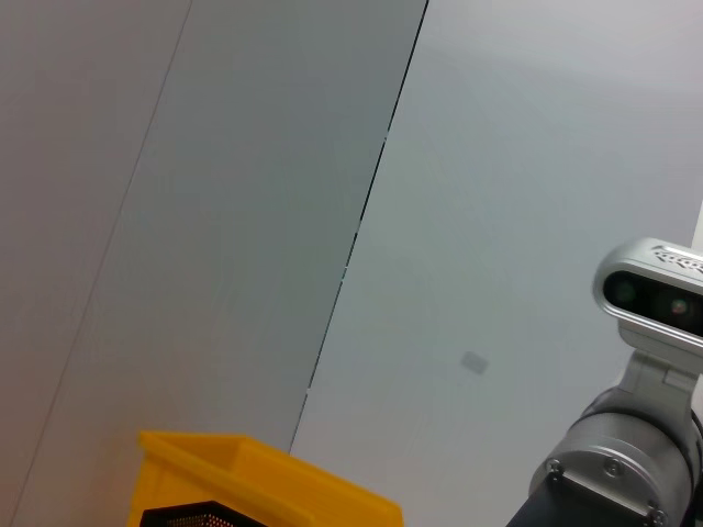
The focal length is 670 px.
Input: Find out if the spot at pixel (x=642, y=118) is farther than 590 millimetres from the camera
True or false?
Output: true
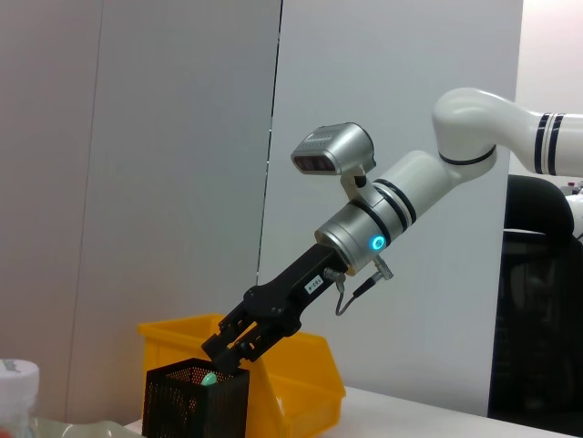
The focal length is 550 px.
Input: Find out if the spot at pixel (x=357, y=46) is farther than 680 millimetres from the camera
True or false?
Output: true
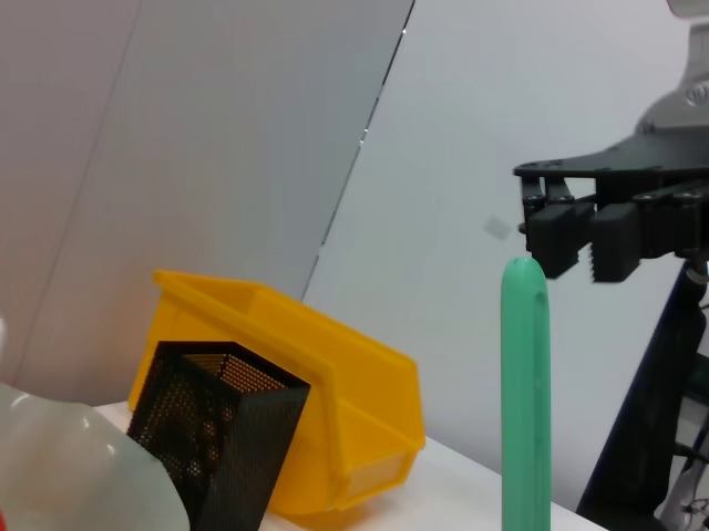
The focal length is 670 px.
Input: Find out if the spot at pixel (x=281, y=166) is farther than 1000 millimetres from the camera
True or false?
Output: false
